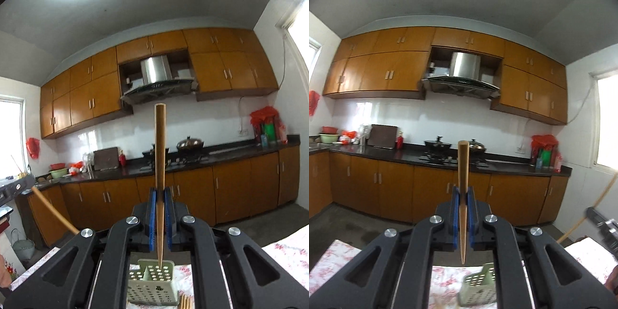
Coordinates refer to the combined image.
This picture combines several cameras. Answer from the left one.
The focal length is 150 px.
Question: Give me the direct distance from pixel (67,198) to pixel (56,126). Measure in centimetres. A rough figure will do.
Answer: 106 cm

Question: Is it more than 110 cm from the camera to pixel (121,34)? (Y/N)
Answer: Y

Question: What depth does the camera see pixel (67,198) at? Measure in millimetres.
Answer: 1668 mm

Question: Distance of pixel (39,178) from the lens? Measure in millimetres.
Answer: 1740 mm

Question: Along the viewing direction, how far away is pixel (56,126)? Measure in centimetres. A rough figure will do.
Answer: 184 cm

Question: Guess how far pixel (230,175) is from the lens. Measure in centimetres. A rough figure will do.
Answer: 126 cm

